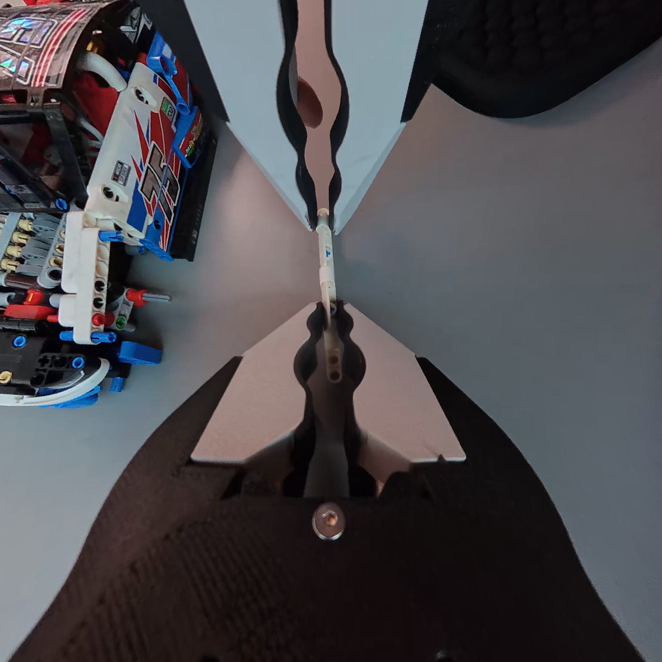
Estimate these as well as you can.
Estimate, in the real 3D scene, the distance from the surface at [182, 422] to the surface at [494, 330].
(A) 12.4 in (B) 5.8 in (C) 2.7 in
B

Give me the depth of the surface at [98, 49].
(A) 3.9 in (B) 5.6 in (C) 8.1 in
B

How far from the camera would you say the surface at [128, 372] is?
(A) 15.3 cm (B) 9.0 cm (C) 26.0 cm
A

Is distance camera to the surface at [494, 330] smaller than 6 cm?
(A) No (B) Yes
A

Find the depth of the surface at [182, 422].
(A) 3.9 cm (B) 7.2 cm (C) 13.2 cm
B

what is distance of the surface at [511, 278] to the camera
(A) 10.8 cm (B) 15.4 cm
B

